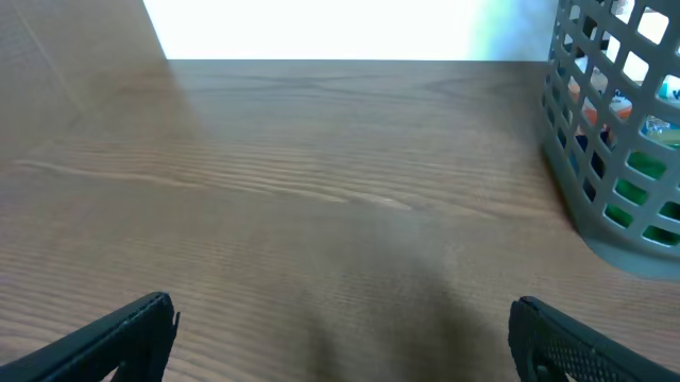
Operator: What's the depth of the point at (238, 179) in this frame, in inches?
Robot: 14.9 inches
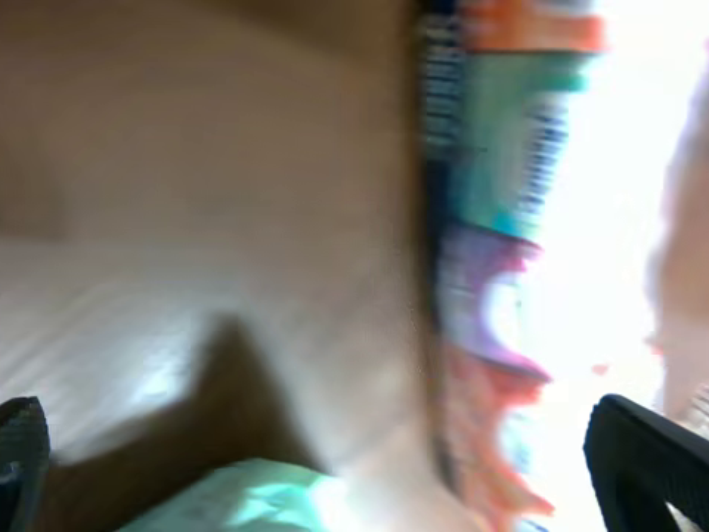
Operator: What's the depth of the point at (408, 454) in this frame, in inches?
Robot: 9.3 inches
